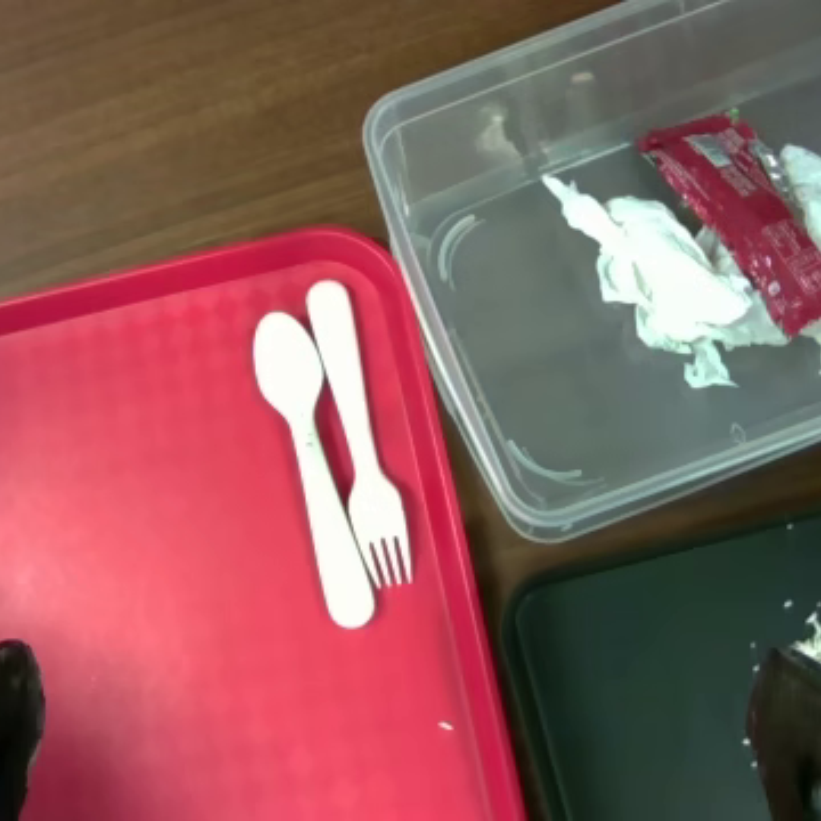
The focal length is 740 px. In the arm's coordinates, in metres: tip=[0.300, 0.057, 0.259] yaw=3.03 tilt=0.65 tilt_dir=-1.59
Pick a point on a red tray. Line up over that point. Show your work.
Red tray: at (78, 480)
Going straight down, the gripper lands at: (435, 598)
Error right in the picture ≈ -0.186 m
Error up in the picture ≈ 0.058 m
Picture right, in the arm's axes = (cos(yaw), sin(yaw)) = (cos(3.03), sin(3.03)) = (-0.994, 0.111)
Picture up, in the arm's axes = (-sin(yaw), cos(yaw)) = (-0.111, -0.994)
Move = error right * picture right + error up * picture up = -0.186 * (-0.994, 0.111) + 0.058 * (-0.111, -0.994) = (0.178, -0.078) m
Target = tip + move = (0.300, 0.057) + (0.178, -0.078) = (0.478, -0.021) m
Distance to move = sqrt(0.178^2 + (-0.078)^2) = 0.194 m
Lined up to begin with (within 0.02 m)? 0.194 >= 0.02, so no
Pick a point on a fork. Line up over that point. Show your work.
Fork: at (379, 516)
Going straight down, the gripper lands at: (435, 598)
Error right in the picture ≈ -0.027 m
Error up in the picture ≈ 0.038 m
Picture right, in the arm's axes = (cos(yaw), sin(yaw)) = (cos(3.03), sin(3.03)) = (-0.994, 0.111)
Picture up, in the arm's axes = (-sin(yaw), cos(yaw)) = (-0.111, -0.994)
Move = error right * picture right + error up * picture up = -0.027 * (-0.994, 0.111) + 0.038 * (-0.111, -0.994) = (0.023, -0.041) m
Target = tip + move = (0.300, 0.057) + (0.023, -0.041) = (0.323, 0.016) m
Distance to move = sqrt(0.023^2 + (-0.041)^2) = 0.047 m
Lined up to begin with (within 0.02 m)? 0.047 >= 0.02, so no
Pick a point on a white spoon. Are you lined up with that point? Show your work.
White spoon: at (288, 361)
Going straight down, the gripper lands at: (435, 598)
Error right in the picture ≈ -0.075 m
Error up in the picture ≈ 0.117 m
Picture right, in the arm's axes = (cos(yaw), sin(yaw)) = (cos(3.03), sin(3.03)) = (-0.994, 0.111)
Picture up, in the arm's axes = (-sin(yaw), cos(yaw)) = (-0.111, -0.994)
Move = error right * picture right + error up * picture up = -0.075 * (-0.994, 0.111) + 0.117 * (-0.111, -0.994) = (0.062, -0.125) m
Target = tip + move = (0.300, 0.057) + (0.062, -0.125) = (0.362, -0.068) m
Distance to move = sqrt(0.062^2 + (-0.125)^2) = 0.140 m
Lined up (within 0.02 m)? 0.140 >= 0.02, so no
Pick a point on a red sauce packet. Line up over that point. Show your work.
Red sauce packet: at (708, 163)
Going straight down, the gripper lands at: (435, 598)
Error right in the picture ≈ 0.136 m
Error up in the picture ≈ 0.207 m
Picture right, in the arm's axes = (cos(yaw), sin(yaw)) = (cos(3.03), sin(3.03)) = (-0.994, 0.111)
Picture up, in the arm's axes = (-sin(yaw), cos(yaw)) = (-0.111, -0.994)
Move = error right * picture right + error up * picture up = 0.136 * (-0.994, 0.111) + 0.207 * (-0.111, -0.994) = (-0.158, -0.191) m
Target = tip + move = (0.300, 0.057) + (-0.158, -0.191) = (0.142, -0.134) m
Distance to move = sqrt((-0.158)^2 + (-0.191)^2) = 0.248 m
Lined up to begin with (within 0.02 m)? 0.248 >= 0.02, so no
